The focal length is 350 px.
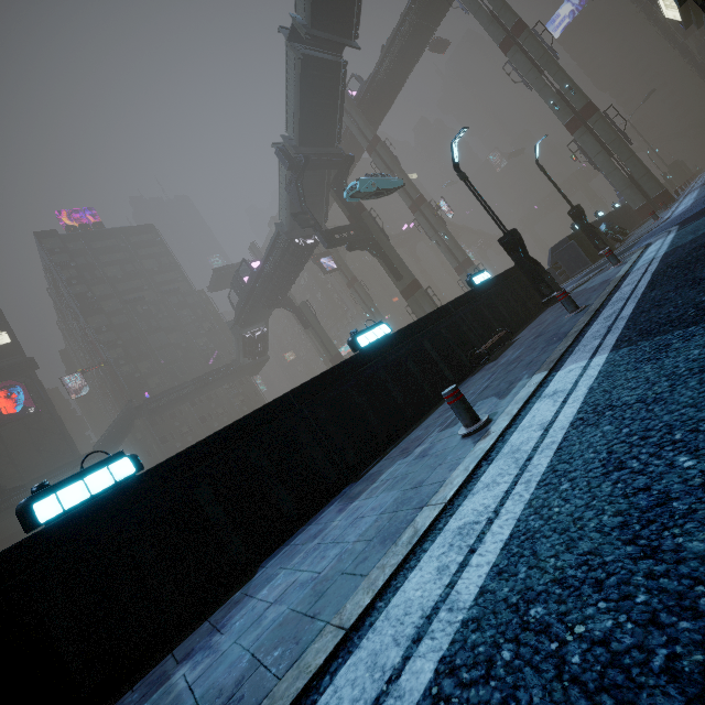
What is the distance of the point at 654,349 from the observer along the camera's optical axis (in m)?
3.31

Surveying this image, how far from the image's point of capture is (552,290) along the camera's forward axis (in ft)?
39.9

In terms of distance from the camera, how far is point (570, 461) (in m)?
2.46

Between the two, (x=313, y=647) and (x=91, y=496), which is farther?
(x=91, y=496)

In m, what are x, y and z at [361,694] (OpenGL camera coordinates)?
(0.05, -1.65, -1.70)

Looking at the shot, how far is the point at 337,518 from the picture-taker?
474cm

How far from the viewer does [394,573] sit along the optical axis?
2.54m

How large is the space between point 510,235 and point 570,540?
41.5ft

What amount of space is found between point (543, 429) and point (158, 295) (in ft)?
226

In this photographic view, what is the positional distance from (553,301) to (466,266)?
94.2 feet

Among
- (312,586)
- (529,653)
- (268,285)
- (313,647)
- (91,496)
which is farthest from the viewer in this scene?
(268,285)

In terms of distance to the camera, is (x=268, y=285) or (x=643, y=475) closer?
(x=643, y=475)

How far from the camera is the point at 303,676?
6.77 ft

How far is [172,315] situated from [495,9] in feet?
190

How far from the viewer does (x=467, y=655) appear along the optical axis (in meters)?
1.53

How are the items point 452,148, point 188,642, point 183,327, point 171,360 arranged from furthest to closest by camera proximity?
point 183,327
point 171,360
point 452,148
point 188,642

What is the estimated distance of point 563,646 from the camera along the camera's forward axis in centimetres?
132

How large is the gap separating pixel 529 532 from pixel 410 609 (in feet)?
2.71

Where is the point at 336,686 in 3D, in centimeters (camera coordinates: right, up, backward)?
(-9, -180, -190)

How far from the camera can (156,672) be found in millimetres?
3670

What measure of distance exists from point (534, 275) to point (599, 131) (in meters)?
25.0

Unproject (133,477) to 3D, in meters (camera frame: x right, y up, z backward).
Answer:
(-3.01, -1.72, -4.86)

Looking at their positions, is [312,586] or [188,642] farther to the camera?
[188,642]
